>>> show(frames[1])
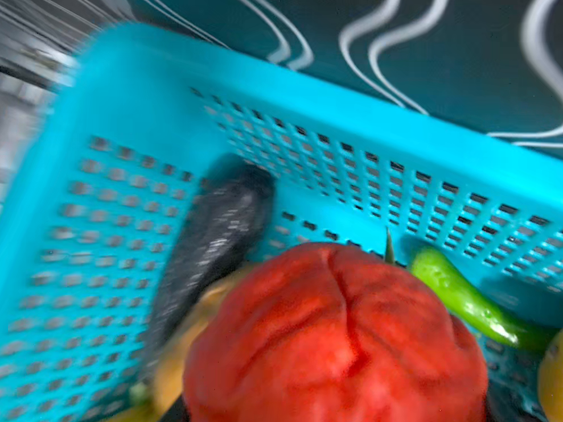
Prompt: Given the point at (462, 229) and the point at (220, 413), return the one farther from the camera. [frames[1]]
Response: the point at (462, 229)

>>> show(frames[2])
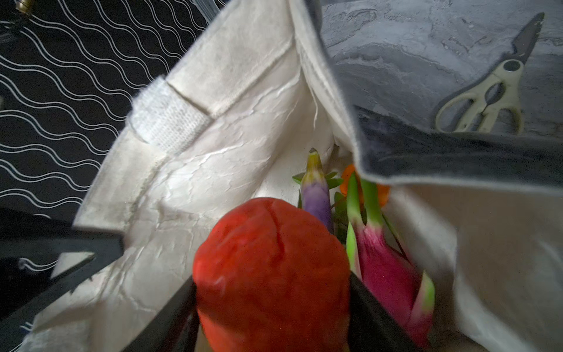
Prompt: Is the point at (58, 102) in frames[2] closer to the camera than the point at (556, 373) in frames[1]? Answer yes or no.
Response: no

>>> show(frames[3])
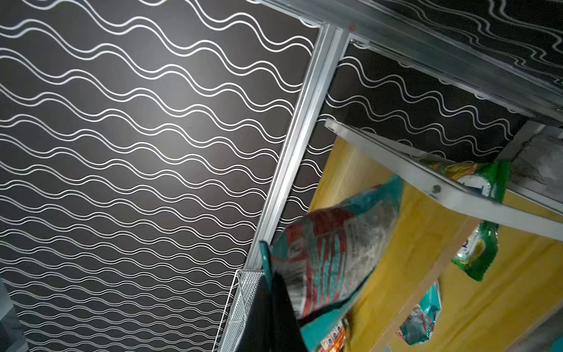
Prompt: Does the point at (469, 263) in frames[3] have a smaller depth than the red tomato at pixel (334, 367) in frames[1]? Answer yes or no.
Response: no

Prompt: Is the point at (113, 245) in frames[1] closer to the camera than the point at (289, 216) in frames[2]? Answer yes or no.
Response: no

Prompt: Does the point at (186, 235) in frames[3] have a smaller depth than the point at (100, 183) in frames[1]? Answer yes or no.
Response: no

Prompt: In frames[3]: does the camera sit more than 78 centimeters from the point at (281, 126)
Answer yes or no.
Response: no

